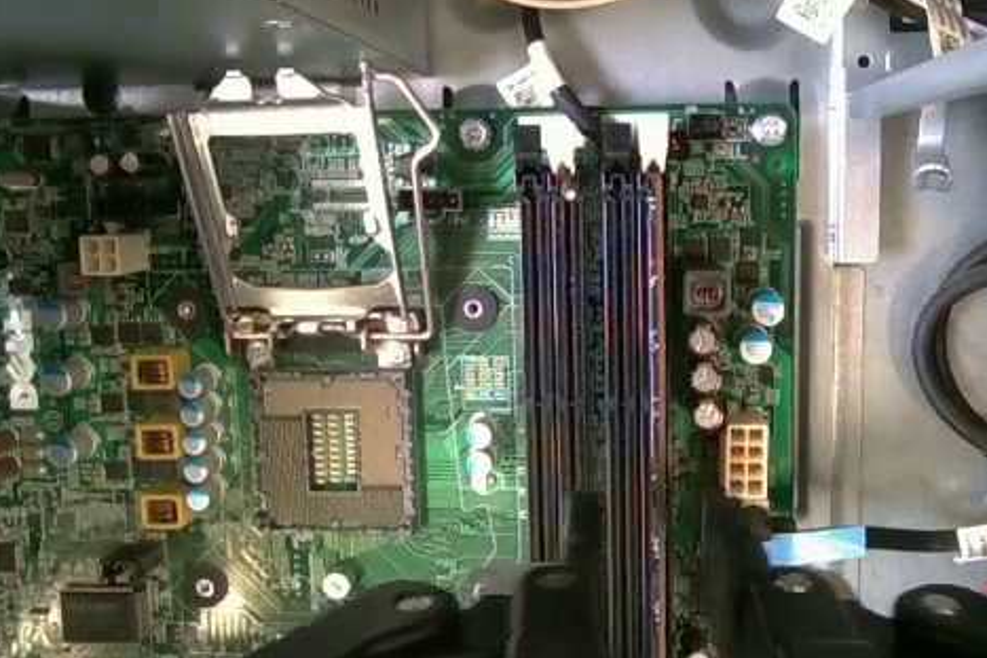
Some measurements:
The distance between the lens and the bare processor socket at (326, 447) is 22 centimeters.
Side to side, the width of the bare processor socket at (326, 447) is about 4 centimeters.
